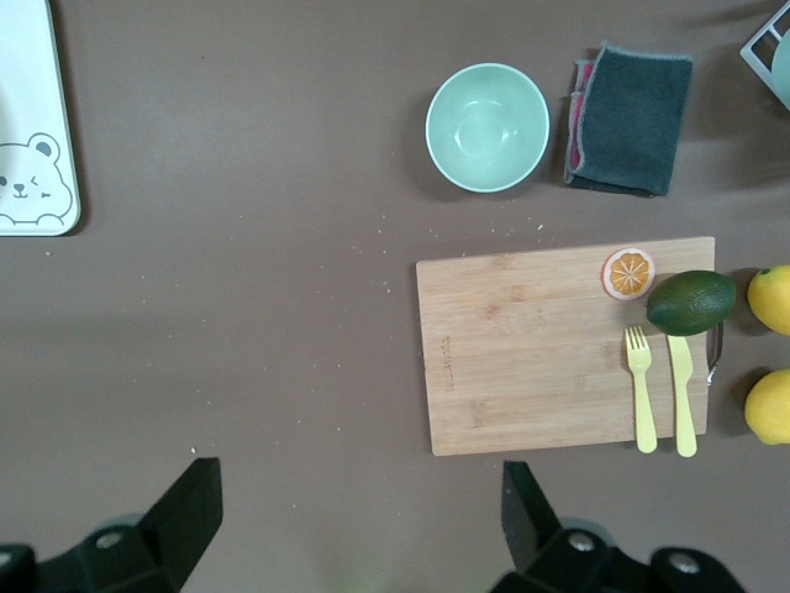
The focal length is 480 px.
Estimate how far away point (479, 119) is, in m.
0.49
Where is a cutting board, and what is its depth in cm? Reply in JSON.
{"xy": [563, 345], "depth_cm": 54.4}
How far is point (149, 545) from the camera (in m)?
0.11
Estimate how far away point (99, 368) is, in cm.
58.0
